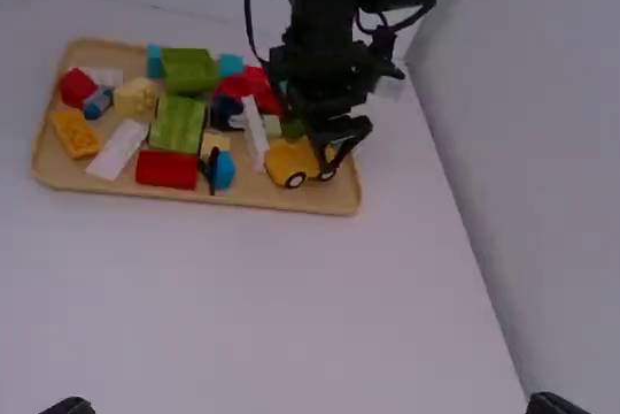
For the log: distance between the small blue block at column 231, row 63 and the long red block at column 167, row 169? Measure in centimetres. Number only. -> 22.0
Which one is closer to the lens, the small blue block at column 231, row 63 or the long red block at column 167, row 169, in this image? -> long red block
